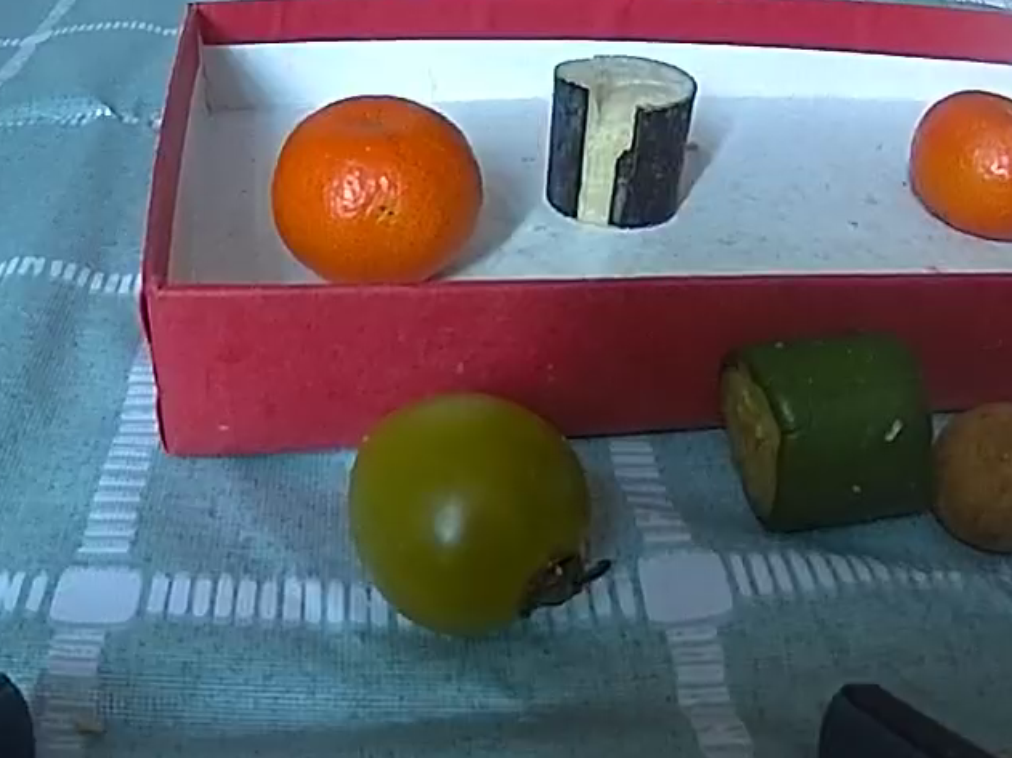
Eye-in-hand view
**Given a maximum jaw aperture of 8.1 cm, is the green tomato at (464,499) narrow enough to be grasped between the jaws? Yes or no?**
yes

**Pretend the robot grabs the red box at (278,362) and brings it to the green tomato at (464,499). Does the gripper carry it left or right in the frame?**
right

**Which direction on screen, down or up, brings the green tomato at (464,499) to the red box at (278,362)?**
up

